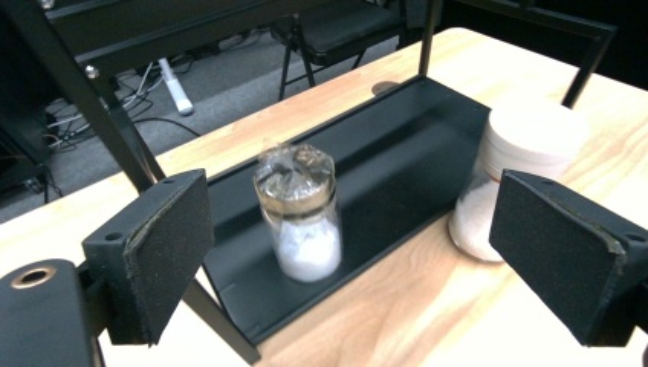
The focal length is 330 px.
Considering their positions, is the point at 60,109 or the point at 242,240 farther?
the point at 60,109

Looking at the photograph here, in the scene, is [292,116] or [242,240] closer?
[242,240]

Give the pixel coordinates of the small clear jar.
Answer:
(298, 213)

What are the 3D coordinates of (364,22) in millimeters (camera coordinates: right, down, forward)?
(162, -651, 1329)

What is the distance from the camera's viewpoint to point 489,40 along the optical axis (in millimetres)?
634

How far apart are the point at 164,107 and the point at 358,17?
1.312 meters

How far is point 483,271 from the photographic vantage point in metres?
0.297

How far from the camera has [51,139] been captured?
1763 mm

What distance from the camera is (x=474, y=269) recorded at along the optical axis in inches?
11.77

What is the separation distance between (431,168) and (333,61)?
1021mm

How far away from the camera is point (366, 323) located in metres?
0.274

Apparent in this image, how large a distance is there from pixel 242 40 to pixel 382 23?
1.680 meters

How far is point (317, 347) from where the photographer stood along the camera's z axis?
263 millimetres

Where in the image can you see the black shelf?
[398,144]

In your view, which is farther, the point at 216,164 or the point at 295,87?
the point at 295,87

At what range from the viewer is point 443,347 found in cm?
25.5

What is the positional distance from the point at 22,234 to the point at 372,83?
1.678 ft

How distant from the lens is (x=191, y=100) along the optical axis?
203.3cm

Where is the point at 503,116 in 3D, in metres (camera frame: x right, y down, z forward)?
(0.121, -0.045, 0.222)
